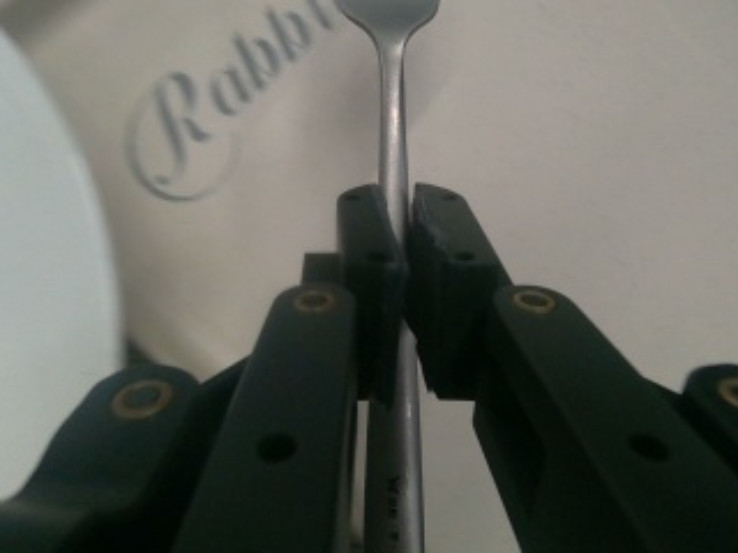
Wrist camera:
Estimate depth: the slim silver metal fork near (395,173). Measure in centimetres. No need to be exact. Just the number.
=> 11
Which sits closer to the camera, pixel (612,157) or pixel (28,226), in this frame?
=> pixel (28,226)
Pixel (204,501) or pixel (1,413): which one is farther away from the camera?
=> pixel (1,413)
